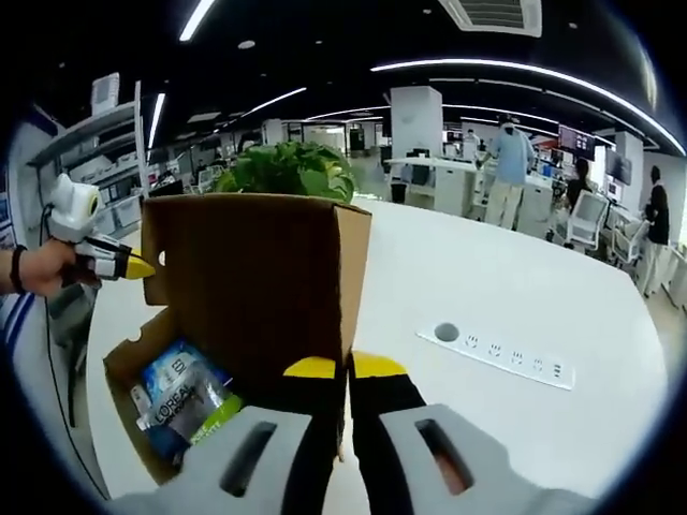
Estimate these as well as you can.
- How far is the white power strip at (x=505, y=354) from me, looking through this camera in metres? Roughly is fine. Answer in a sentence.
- The white power strip at (x=505, y=354) sits about 0.26 m away.
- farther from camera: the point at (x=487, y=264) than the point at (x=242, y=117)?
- No
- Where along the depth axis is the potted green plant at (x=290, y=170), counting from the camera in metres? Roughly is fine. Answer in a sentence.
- I'd say 0.46 m.
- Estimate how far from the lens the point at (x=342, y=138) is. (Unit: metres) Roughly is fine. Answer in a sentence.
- It's 5.36 m away.
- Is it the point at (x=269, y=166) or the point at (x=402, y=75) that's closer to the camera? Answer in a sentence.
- The nearer one is the point at (x=269, y=166).
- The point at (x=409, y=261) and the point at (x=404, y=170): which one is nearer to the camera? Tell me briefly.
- Going with the point at (x=409, y=261).
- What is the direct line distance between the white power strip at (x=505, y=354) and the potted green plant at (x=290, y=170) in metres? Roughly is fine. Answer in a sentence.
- They're about 0.53 m apart.
